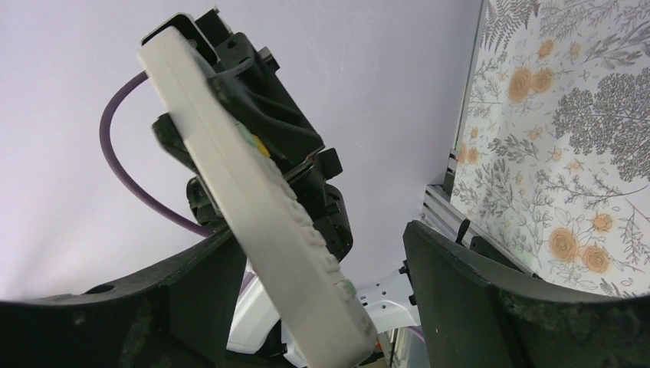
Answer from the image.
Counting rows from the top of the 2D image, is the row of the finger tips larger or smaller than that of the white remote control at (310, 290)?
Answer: smaller
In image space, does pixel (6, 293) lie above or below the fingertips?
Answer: below
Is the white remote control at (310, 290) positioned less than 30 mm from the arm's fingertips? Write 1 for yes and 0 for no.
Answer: 0
